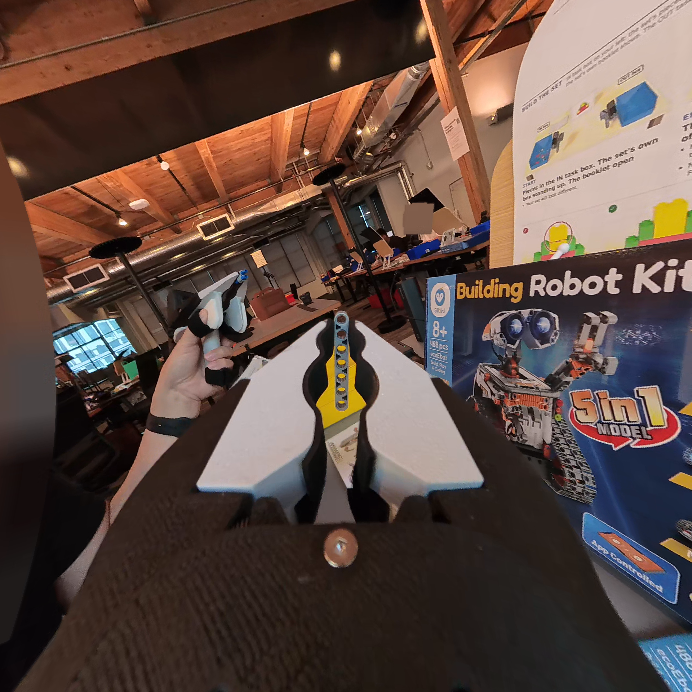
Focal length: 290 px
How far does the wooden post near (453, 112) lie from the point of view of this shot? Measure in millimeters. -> Estimated at 2989 millimeters.
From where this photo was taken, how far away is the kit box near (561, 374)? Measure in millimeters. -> Approximately 230 millimeters.
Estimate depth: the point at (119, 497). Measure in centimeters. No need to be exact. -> Its depth is about 39 centimeters.
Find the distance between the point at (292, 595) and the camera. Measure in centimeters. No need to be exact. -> That's 4 centimeters.
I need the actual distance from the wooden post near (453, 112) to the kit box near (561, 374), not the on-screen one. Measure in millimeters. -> ~3789 millimeters
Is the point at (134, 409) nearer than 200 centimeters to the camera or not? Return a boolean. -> false
